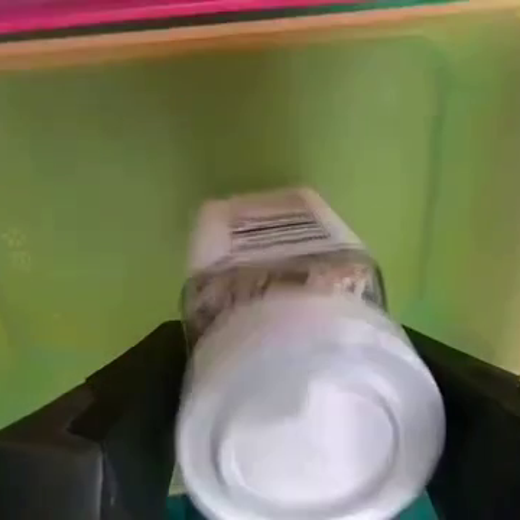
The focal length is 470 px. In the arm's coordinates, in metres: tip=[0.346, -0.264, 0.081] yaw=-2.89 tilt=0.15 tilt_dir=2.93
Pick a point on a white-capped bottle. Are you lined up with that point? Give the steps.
White-capped bottle: at (285, 275)
Spot straight below the gripper: (286, 342)
Offset right in the image ≈ -0.004 m
Offset up in the image ≈ 0.024 m
Image right, in the arm's axes = (cos(yaw), sin(yaw)) = (cos(-2.89), sin(-2.89)) = (-0.969, -0.249)
Image up, in the arm's axes = (-sin(yaw), cos(yaw)) = (0.249, -0.969)
Move = offset right · image right + offset up · image up = -0.004 · (-0.969, -0.249) + 0.024 · (0.249, -0.969) = (0.010, -0.022) m
Target = tip + move = (0.346, -0.264) + (0.010, -0.022) = (0.356, -0.286) m
Length of the move = √(0.010² + (-0.022)²) = 0.024 m
Lined up (within 0.02 m)? 0.024 ≥ 0.02, so no
